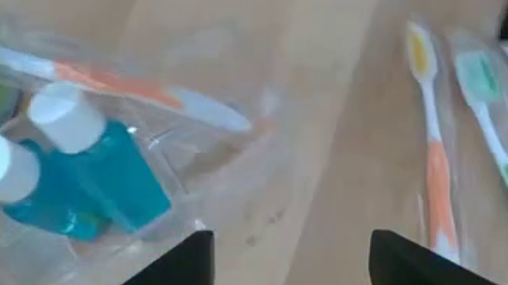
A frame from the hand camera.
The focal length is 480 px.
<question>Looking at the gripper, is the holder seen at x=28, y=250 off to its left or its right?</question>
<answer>Left, as far as I can tell.</answer>
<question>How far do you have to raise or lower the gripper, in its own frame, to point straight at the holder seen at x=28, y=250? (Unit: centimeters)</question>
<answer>Shift 7.6 cm down.</answer>
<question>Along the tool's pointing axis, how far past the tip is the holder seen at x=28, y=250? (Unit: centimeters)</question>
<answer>Roughly 12.7 cm.</answer>
